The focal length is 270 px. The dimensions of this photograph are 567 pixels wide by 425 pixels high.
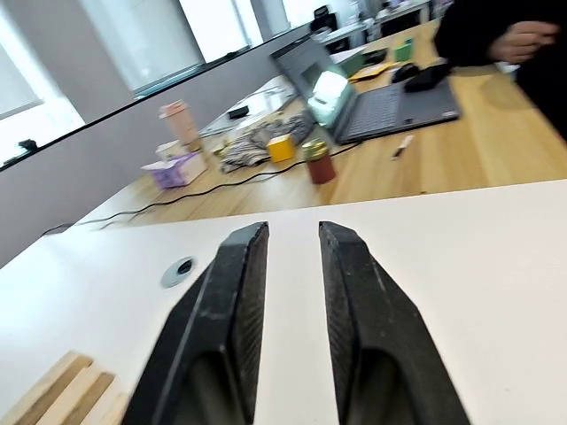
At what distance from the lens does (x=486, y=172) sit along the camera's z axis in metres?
0.37

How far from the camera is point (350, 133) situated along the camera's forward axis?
2.052 ft

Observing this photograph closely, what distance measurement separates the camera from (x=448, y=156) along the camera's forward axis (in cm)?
43.3

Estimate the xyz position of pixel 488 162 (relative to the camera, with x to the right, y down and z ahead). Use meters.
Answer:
(0.285, -0.085, 0.385)

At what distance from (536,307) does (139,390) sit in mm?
277

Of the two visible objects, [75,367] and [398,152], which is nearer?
[75,367]

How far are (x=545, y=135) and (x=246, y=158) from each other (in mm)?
606

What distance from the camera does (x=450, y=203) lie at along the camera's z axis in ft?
1.09

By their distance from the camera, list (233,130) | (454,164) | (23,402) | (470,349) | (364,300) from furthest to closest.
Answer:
(233,130) → (454,164) → (23,402) → (470,349) → (364,300)

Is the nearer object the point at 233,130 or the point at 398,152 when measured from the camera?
the point at 398,152

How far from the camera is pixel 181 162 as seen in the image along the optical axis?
0.78m

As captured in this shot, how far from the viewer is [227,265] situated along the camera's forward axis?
0.07 m

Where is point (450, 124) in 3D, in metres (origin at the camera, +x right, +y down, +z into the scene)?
(0.304, -0.183, 0.508)

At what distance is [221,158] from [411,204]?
0.69 meters

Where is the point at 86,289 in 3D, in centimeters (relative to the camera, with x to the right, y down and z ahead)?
(-37.6, 12.7, 49.9)

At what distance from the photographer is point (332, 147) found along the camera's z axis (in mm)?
630

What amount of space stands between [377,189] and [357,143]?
194 millimetres

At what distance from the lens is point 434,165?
0.43 meters

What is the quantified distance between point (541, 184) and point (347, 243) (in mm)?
358

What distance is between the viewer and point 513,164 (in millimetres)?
363

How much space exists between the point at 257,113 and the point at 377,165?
82.1 centimetres

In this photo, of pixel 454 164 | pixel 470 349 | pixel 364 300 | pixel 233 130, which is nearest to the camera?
pixel 364 300

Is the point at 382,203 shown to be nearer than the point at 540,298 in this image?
No
